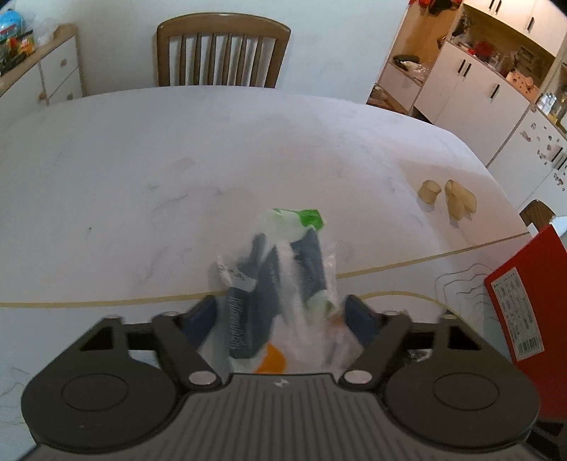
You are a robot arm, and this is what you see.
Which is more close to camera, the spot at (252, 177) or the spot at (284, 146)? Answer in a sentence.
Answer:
Out of the spot at (252, 177) and the spot at (284, 146), closest to the camera is the spot at (252, 177).
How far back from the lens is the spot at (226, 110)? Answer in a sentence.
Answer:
Relative to the camera, the spot at (226, 110) sits at a depth of 298 mm.
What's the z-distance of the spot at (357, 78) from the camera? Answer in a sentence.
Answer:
As far as I can tell, the spot at (357, 78) is 1056 mm from the camera.
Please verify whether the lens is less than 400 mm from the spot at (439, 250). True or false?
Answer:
true
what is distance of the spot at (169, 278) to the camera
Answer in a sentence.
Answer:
In this image, the depth of the spot at (169, 278) is roughly 170 mm.
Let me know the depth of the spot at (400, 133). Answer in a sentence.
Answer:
The picture puts the spot at (400, 133) at a depth of 374 mm.
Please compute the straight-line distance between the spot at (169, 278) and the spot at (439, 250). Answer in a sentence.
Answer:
The straight-line distance between the spot at (169, 278) and the spot at (439, 250) is 257 mm.
